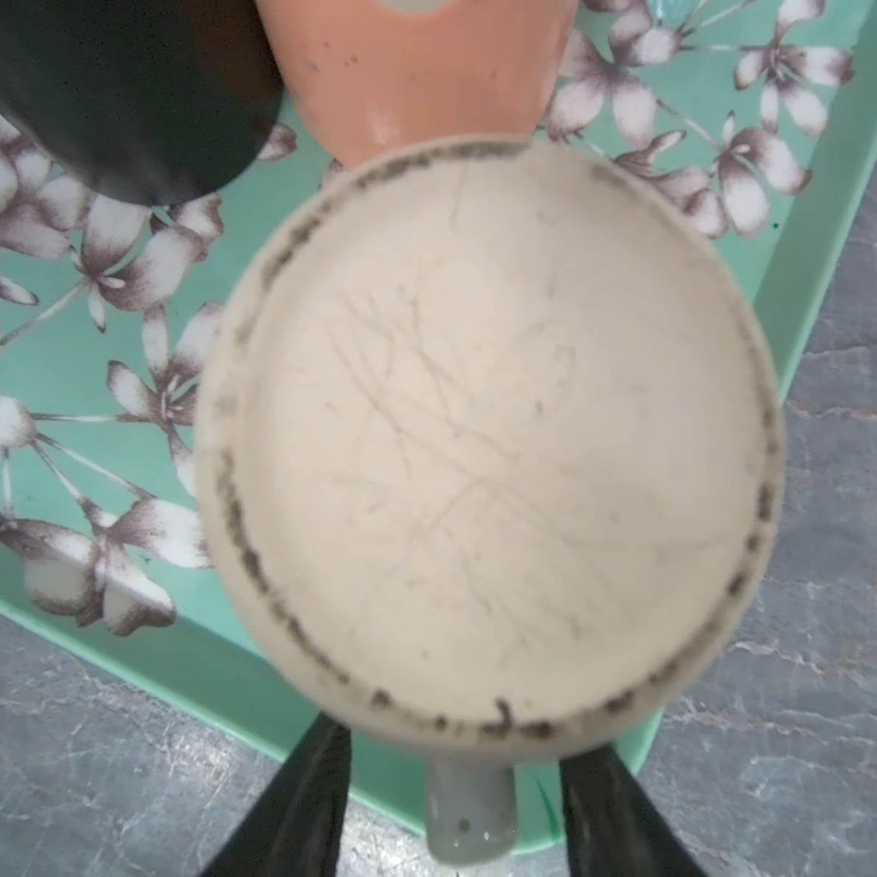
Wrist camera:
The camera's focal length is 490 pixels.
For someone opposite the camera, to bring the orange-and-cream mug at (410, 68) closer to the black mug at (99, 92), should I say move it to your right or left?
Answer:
Right.
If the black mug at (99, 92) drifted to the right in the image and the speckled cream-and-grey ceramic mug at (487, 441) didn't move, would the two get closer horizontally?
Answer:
Yes.
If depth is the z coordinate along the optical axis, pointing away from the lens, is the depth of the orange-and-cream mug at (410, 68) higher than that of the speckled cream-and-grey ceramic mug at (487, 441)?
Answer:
Yes.
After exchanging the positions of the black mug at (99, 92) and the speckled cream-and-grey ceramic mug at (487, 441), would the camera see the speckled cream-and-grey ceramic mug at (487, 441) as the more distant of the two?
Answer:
Yes.
